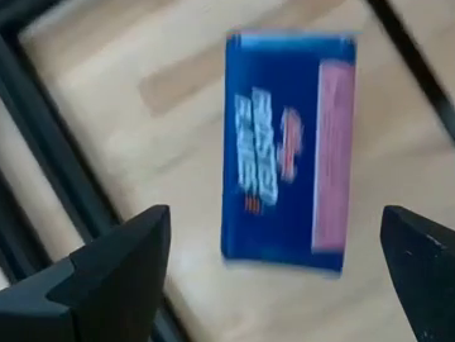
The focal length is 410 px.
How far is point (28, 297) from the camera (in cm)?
6.0
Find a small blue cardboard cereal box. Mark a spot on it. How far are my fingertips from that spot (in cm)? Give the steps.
Where the fingertips would meet: at (282, 225), depth: about 11.0 cm
Small blue cardboard cereal box: at (290, 69), depth: about 12.1 cm
Forward = object depth - fingertip depth = 12.1 - 11.0 = 1.1 cm
Right of the fingertips: about 0.3 cm
Down from the fingertips: about -4.4 cm
Total distance = sqrt(forward^2 + right^2 + down^2) = sqrt(1.1^2 + 0.3^2 + (-4.4)^2) = 4.5 cm
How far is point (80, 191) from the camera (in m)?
0.24
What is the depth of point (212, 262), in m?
0.25
